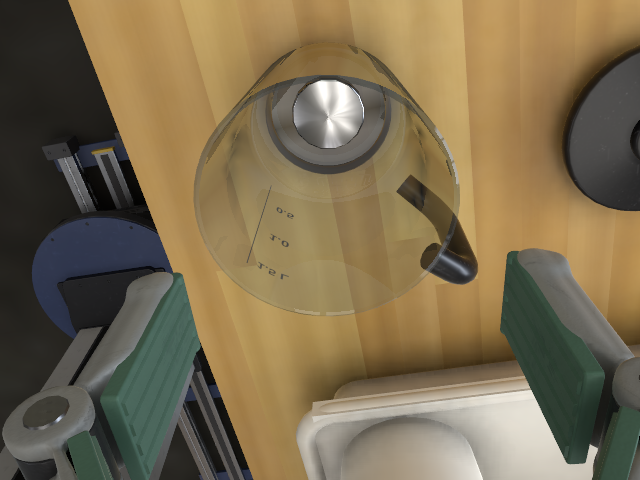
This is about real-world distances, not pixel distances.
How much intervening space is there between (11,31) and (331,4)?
1197 millimetres

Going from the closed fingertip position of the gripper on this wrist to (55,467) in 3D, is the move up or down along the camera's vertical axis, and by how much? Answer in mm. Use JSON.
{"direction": "down", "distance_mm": 21}

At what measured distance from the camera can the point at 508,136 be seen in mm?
470

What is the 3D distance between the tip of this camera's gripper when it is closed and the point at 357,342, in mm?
464

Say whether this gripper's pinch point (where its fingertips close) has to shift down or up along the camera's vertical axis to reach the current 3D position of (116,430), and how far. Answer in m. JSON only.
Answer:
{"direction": "down", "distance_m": 0.018}

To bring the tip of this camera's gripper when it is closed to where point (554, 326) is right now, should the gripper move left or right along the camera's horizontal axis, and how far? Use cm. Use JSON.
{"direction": "right", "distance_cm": 4.0}

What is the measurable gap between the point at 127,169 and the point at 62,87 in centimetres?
25.6

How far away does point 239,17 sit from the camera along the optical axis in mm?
427

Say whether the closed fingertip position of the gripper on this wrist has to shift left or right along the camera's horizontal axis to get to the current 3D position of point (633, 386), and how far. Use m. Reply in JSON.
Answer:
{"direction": "right", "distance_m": 0.046}

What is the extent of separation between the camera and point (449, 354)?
593mm

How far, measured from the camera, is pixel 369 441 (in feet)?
1.733

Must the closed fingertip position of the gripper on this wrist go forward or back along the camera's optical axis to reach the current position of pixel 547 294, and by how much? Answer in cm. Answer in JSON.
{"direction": "back", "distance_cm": 2.1}

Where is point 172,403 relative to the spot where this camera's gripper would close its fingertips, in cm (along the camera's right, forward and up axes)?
(-4.1, -1.1, -1.9)

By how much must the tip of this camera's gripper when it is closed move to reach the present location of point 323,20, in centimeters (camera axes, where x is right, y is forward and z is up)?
(-0.4, 29.1, 19.5)

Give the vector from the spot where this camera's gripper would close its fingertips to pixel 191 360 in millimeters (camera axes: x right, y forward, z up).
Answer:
(-40, 3, -13)

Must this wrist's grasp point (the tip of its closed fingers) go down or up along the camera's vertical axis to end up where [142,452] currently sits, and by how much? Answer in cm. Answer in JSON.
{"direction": "down", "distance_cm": 2.4}

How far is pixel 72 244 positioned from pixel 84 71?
435 millimetres

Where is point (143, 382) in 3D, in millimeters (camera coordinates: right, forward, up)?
(-36, 109, -29)

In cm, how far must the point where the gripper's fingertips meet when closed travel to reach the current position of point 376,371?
49.4

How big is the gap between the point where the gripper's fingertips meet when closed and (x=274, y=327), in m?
0.455
